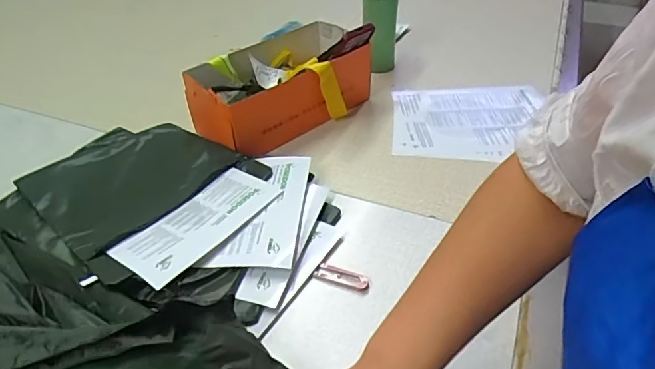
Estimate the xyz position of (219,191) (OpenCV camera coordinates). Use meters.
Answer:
(-0.152, 0.010, 0.655)

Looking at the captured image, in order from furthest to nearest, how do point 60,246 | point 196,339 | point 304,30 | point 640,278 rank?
1. point 304,30
2. point 60,246
3. point 196,339
4. point 640,278

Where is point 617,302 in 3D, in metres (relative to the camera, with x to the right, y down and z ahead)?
(0.128, 0.052, 0.204)

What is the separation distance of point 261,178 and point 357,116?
282 millimetres

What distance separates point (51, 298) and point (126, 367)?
169mm

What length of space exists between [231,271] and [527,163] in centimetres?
36.0

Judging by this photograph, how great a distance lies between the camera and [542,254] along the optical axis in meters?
0.357

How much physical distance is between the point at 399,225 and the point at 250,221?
206 mm

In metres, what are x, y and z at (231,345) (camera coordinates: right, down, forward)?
(-0.088, 0.147, 0.425)

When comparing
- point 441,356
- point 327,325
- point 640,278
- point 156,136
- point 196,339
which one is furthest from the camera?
point 156,136

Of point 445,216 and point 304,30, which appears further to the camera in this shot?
point 304,30

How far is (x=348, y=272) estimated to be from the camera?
580 millimetres

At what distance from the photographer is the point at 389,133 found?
83.3 cm

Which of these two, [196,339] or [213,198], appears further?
[213,198]

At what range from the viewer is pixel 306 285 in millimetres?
567

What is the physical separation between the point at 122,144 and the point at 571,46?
1005 millimetres

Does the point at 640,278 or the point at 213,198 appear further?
the point at 213,198

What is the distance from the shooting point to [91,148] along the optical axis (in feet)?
2.425

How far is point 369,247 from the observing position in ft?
2.024

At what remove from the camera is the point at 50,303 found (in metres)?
0.529

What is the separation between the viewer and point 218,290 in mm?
546

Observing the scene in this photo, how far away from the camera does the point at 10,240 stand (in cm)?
60.2

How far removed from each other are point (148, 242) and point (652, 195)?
1.764ft
